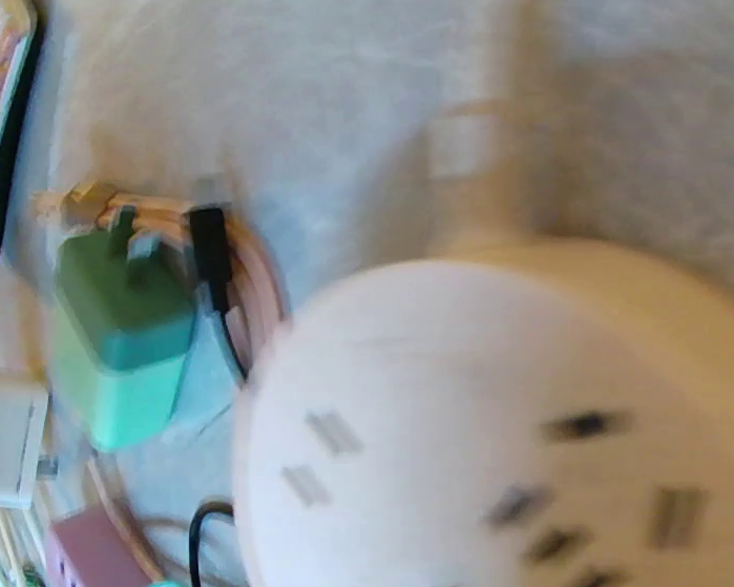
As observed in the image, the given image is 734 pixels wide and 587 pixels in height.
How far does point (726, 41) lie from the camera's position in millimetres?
81

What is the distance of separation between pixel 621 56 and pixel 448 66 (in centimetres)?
3.1

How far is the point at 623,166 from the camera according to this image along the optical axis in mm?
94

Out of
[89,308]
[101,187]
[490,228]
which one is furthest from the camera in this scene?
[101,187]

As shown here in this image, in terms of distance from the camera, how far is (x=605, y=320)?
2.80 inches

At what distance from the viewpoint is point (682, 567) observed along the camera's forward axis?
0.066m

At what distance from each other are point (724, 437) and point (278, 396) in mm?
66

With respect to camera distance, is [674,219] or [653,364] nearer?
[653,364]

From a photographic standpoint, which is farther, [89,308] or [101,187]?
[101,187]

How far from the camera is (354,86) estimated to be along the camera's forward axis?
0.128 metres

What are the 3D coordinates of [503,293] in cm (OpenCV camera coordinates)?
(1.5, 0.0, 7.9)

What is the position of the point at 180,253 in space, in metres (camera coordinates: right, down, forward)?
(-0.047, -0.011, 0.172)

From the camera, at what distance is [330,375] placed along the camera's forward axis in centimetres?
9.8

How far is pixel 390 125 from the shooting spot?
0.123 m

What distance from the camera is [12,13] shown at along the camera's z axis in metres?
0.239

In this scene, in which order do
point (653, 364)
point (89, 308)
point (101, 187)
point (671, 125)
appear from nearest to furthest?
point (653, 364) < point (671, 125) < point (89, 308) < point (101, 187)

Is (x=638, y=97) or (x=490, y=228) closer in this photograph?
(x=638, y=97)

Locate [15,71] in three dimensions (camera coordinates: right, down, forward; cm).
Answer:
(-14.3, -9.2, 24.0)

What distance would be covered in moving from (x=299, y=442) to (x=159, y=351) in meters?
0.075

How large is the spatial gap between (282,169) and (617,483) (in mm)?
98

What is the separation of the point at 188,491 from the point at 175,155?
9.3 cm

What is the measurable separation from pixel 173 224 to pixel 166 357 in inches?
1.28

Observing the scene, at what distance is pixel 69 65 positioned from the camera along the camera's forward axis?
22.4 centimetres
